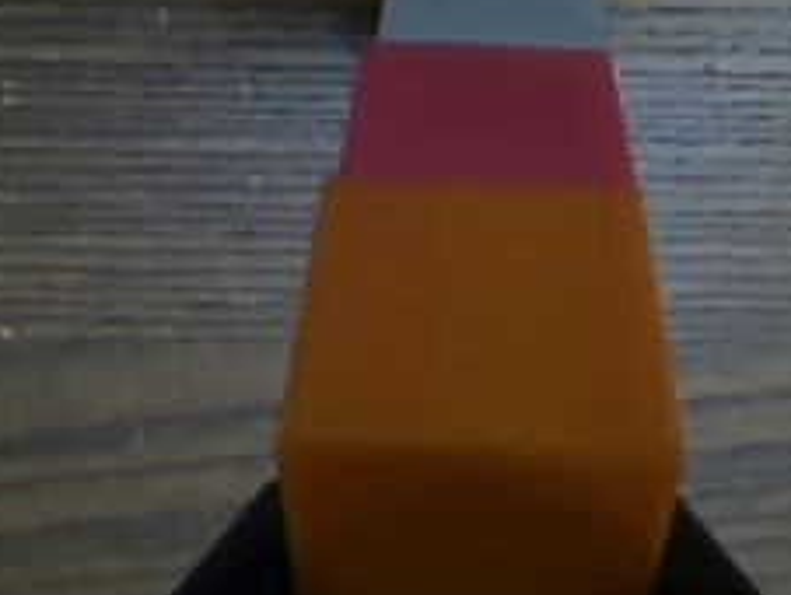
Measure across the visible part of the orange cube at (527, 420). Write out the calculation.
True size ~ 2.6 cm
Edge pixels: (285, 412), (677, 426)
Apparent size = sqrt((677 - 285)**2 + (426 - 412)**2) = 392 px
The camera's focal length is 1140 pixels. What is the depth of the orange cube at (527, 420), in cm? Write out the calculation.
Depth = focal length * true size / apparent size = 1140 * 2.6 / 392 = 7.6 cm
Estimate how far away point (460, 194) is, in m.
0.094
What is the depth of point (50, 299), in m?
0.167
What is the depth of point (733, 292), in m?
0.165
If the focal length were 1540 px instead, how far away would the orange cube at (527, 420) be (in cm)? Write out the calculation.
Depth = focal length * true size / apparent size = 1540 * 2.6 / 392 = 10.2 cm
